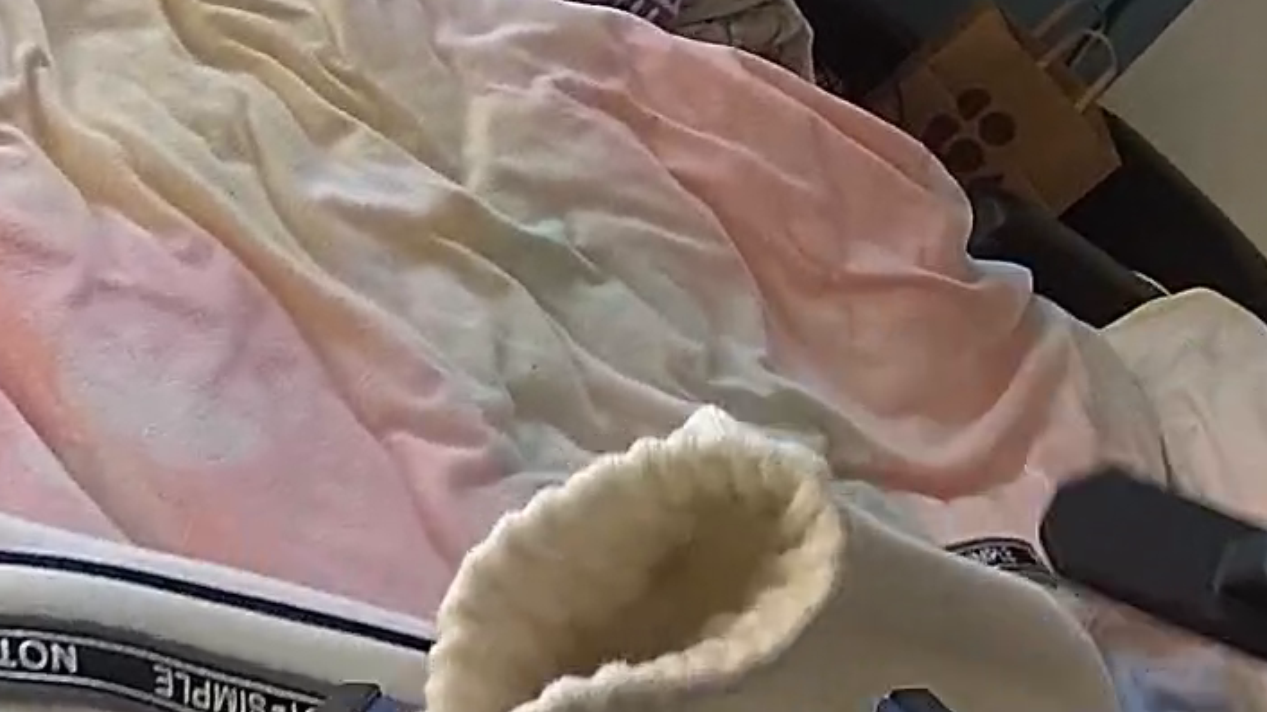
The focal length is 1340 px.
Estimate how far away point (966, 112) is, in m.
1.80
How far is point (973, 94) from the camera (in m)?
1.79
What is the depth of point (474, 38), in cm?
56.8
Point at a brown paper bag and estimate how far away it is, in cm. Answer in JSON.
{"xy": [989, 95], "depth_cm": 178.2}
